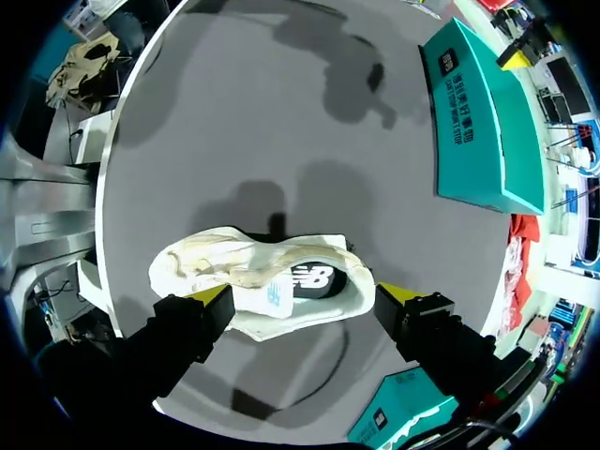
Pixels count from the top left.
Along the camera's viewing axis, the shoe near (253,281) is 7 inches out.
The spot at (452,320) and the shoe near (253,281) are 6 inches apart.
The spot at (440,156) is at a depth of 11 inches.
